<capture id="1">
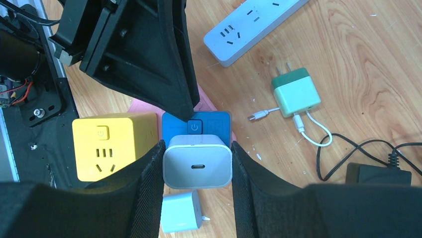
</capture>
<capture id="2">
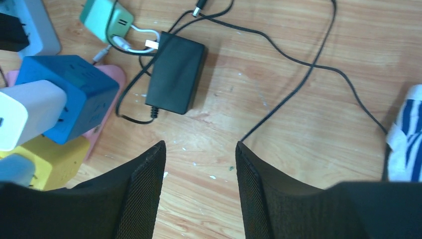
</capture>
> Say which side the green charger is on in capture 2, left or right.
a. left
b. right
a. left
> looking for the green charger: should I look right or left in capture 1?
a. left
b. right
b. right
